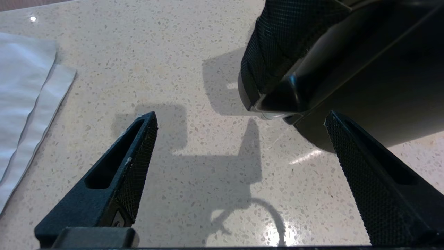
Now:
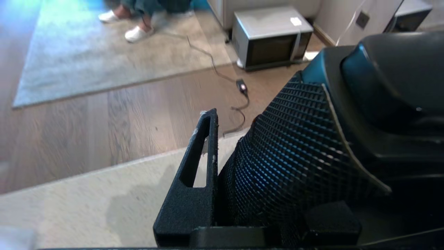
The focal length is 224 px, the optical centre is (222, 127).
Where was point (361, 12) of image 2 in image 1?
out of view
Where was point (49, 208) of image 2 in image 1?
[66, 25]
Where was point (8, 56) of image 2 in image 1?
out of view
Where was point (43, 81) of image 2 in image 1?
out of view
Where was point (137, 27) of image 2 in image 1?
out of view
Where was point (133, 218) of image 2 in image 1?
[155, 40]
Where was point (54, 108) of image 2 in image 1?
out of view
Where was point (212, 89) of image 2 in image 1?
out of view
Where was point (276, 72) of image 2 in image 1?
out of view
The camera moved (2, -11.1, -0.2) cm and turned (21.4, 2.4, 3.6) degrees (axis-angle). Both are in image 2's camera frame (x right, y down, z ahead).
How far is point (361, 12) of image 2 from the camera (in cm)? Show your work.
In image 1: out of view, so can't triangulate
Depth ≈ 145.8 cm
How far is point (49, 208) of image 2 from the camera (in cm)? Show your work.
In image 1: (66, 25)
Lens distortion: small
With the camera's turn undone = (66, 25) rotated by (-21.4, -2.4, -3.6) degrees = (62, 123)
Shift in y = 123 - 208 = -85 px
Pixels from centre = 123 - 127 = -4 px
Depth = (focal length × move down - pixels from centre × move ahead) / shift = (224 × (-11.1) - (-4) × (-0.2)) / (-85) = (-2486.4 - 0.8) / (-85) = -2487.2 / (-85) = 29.3 cm
